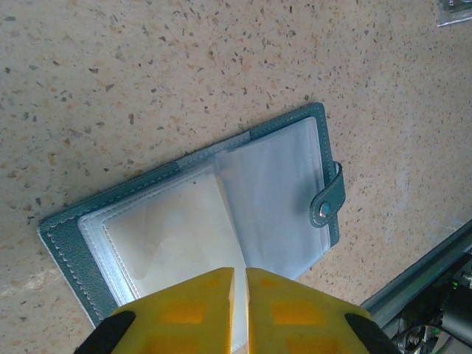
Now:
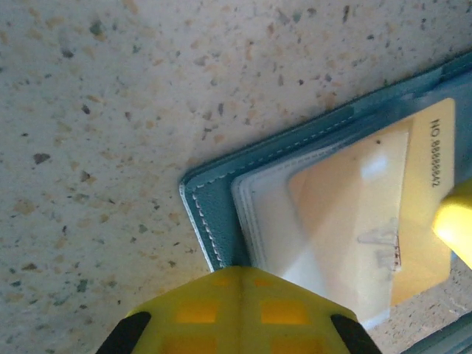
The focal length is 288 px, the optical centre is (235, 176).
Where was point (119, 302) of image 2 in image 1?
out of view
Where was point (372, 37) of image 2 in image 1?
[162, 127]
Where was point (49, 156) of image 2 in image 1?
out of view
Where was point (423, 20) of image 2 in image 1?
[205, 107]
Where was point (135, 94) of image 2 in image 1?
out of view
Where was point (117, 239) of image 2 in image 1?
out of view
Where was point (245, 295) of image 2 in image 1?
on the gripper
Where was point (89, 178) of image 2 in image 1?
out of view
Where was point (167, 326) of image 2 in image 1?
on the gripper
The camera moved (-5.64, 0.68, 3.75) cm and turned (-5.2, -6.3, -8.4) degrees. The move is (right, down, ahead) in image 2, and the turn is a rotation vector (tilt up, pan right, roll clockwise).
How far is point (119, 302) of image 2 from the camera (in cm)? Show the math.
In image 1: out of view, so can't triangulate
Depth by eye ≈ 8.0 cm
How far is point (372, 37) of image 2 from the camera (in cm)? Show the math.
In image 1: (162, 127)
Lens distortion: small
Corrected for the turn = (162, 127) rotated by (5.2, 6.3, 8.4) degrees = (203, 93)
Shift in x = 203 - 372 = -169 px
Pixels from centre = 203 - 235 = -32 px
Depth = (focal length × move right - pixels from centre × move ahead) / shift = (288 × (-5.64) - (-32) × 3.75) / (-169) = (-1624.32 - (-120)) / (-169) = -1504.32 / (-169) = 8.9 cm
